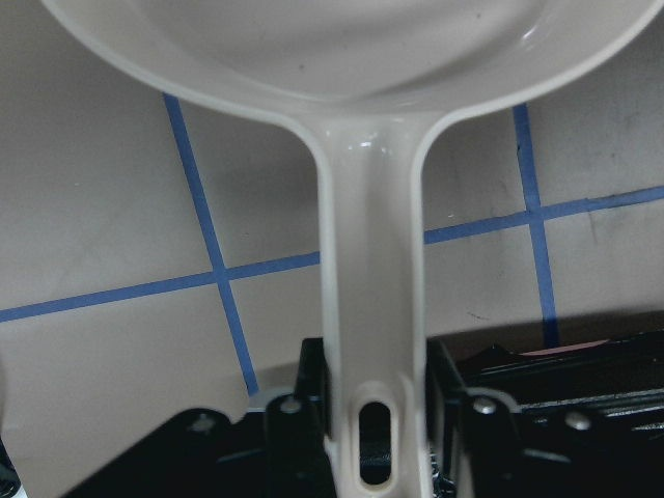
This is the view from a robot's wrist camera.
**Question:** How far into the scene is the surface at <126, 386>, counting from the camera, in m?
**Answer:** 0.408

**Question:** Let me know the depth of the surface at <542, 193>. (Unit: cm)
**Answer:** 34.4

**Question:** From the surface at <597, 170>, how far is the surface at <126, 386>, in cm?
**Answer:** 40.4

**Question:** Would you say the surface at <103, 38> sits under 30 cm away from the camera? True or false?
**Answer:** true

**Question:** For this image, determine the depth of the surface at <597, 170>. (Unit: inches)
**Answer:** 13.3

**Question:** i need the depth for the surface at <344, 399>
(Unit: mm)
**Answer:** 145

